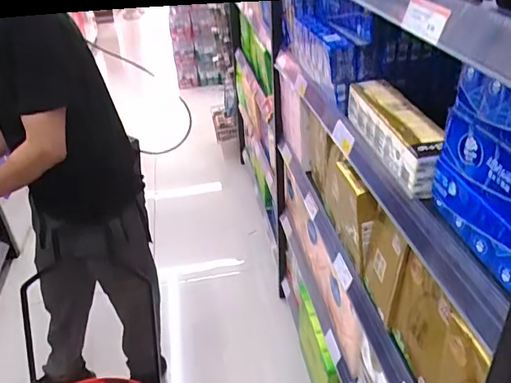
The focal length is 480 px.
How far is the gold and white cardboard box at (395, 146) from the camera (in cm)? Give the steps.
Edges: (350, 84), (432, 185)
Physical size: about 23.0 cm
Size in the image = sqrt((432 - 350)^2 + (185 - 84)^2) = 130 px
Distance = focal length * physical size / size in the image = 480 * 23.0 / 130 = 84.9 cm
